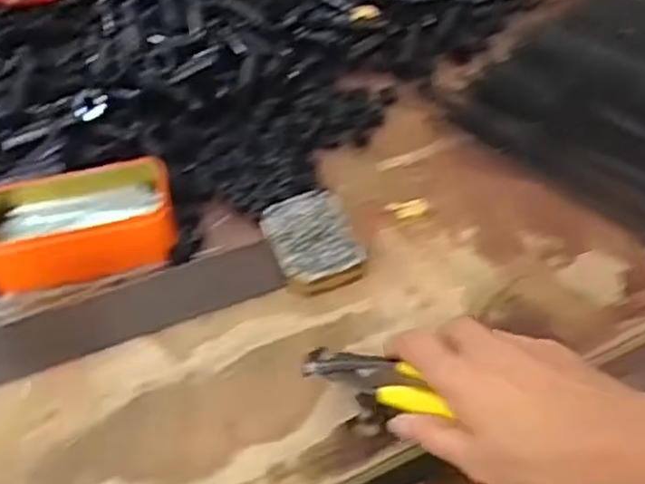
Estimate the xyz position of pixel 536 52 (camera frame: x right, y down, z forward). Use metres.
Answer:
(0.198, -0.176, 0.661)

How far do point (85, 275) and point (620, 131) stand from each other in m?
0.436

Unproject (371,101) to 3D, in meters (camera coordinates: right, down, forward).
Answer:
(0.046, -0.131, 0.665)

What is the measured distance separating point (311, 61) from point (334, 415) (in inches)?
14.60

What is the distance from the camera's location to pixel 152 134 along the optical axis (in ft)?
1.985

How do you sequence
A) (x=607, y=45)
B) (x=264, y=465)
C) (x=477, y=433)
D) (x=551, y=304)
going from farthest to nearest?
1. (x=607, y=45)
2. (x=551, y=304)
3. (x=264, y=465)
4. (x=477, y=433)

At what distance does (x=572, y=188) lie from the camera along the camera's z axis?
0.567 m

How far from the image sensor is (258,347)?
1.599 feet

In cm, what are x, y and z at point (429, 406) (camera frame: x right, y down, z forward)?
(5.7, 8.7, 37.9)

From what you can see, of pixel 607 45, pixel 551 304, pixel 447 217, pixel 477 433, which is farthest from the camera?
pixel 607 45

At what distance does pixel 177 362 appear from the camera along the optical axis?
19.07 inches

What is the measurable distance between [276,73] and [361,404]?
1.153ft

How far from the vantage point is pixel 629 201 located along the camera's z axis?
54.8 cm

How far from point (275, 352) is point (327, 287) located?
0.060 meters

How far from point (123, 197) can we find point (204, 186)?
0.215 ft

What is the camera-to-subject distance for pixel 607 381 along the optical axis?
332 millimetres

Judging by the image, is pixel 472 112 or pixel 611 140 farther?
pixel 472 112

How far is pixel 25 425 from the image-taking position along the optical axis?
455mm

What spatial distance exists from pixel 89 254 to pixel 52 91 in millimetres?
166

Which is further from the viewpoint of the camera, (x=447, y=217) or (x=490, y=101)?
(x=490, y=101)

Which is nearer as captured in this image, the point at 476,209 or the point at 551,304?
the point at 551,304

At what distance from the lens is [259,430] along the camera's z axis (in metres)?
0.450

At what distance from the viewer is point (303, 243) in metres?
0.529
